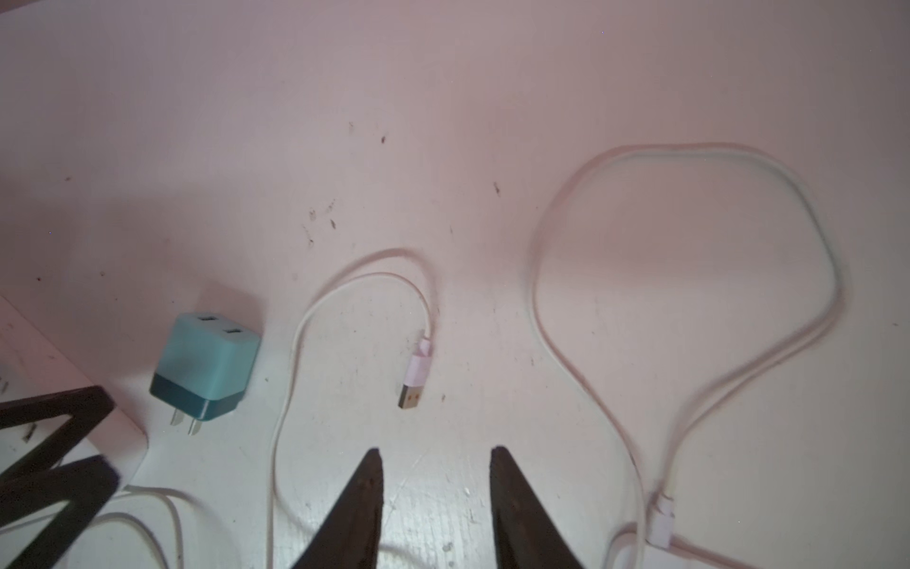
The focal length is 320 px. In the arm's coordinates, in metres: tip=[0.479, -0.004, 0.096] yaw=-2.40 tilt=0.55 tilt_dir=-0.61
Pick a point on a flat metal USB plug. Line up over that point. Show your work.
Flat metal USB plug: at (414, 382)
Where the gripper would land: (461, 395)
Offset right in the picture ≈ -0.024 m
Offset up in the picture ≈ 0.007 m
Picture right, in the arm's axes = (cos(yaw), sin(yaw)) = (cos(-2.40), sin(-2.40)) = (-0.737, -0.675)
Picture up, in the arm's axes = (-sin(yaw), cos(yaw)) = (0.675, -0.737)
Move = offset right × picture right + offset up × picture up = -0.024 × (-0.737, -0.675) + 0.007 × (0.675, -0.737) = (0.022, 0.011) m
Target = tip + move = (0.479, -0.004) + (0.022, 0.011) = (0.501, 0.007) m
Distance to move = √(0.022² + 0.011²) = 0.025 m
Lined up before the move (within 0.02 m)? 0.025 ≥ 0.02, so no
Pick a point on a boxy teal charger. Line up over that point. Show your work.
Boxy teal charger: at (204, 367)
Where the gripper would land: (461, 395)
Offset right in the picture ≈ -0.139 m
Offset up in the picture ≈ 0.013 m
Picture right, in the arm's axes = (cos(yaw), sin(yaw)) = (cos(-2.40), sin(-2.40)) = (-0.737, -0.675)
Picture up, in the arm's axes = (-sin(yaw), cos(yaw)) = (0.675, -0.737)
Move = offset right × picture right + offset up × picture up = -0.139 × (-0.737, -0.675) + 0.013 × (0.675, -0.737) = (0.111, 0.084) m
Target = tip + move = (0.479, -0.004) + (0.111, 0.084) = (0.590, 0.080) m
Distance to move = √(0.111² + 0.084²) = 0.139 m
Lined up before the move (within 0.02 m)? 0.139 ≥ 0.02, so no
